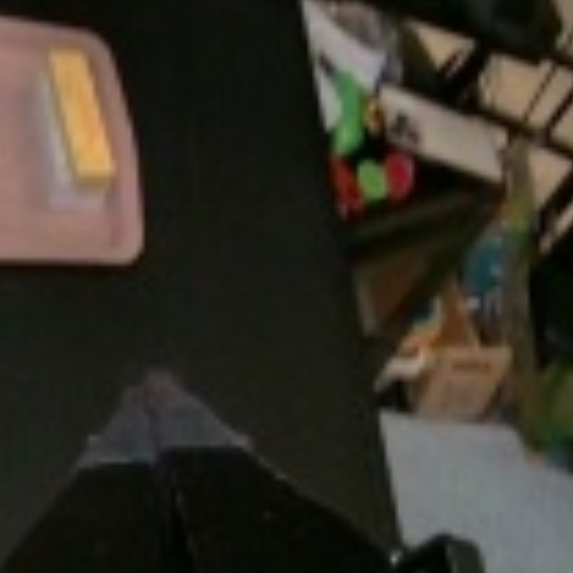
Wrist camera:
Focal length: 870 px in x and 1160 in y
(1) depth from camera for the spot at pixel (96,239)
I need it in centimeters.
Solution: Depth: 51.8 centimeters.
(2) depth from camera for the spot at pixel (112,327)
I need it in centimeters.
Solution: Depth: 49.7 centimeters.
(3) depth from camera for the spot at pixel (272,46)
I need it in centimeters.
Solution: Depth: 68.7 centimeters.
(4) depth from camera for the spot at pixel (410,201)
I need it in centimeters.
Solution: Depth: 98.0 centimeters.
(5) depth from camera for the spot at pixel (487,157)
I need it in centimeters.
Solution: Depth: 105.4 centimeters.
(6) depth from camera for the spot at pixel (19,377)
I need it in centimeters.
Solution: Depth: 45.3 centimeters.
